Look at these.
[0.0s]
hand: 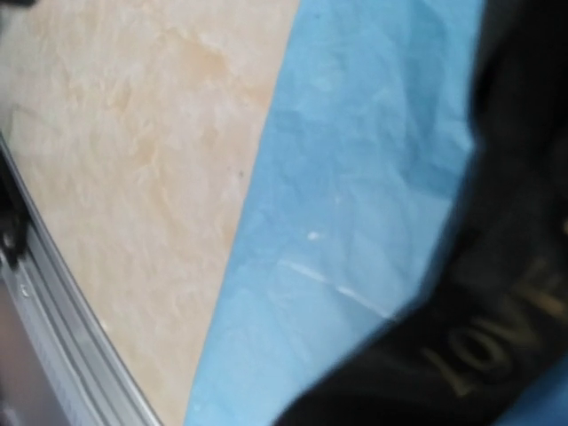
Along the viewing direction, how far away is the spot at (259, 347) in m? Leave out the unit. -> 0.123
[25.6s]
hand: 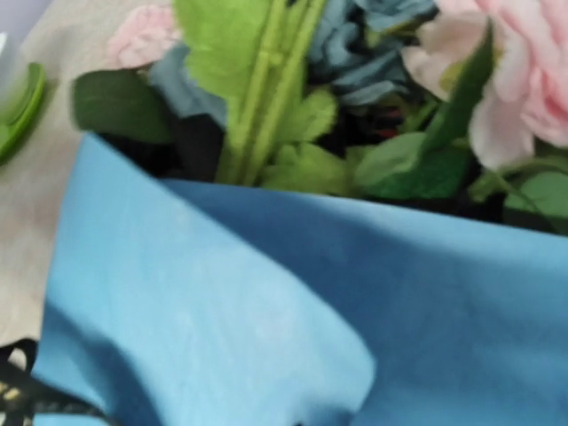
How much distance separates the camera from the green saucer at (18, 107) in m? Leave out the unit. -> 0.454
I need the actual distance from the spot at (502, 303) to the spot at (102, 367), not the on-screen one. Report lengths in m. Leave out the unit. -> 0.121
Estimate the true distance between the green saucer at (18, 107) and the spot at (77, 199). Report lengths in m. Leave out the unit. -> 0.393
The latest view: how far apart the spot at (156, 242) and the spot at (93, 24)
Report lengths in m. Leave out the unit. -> 0.468
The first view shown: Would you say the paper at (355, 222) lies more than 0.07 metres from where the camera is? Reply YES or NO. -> YES
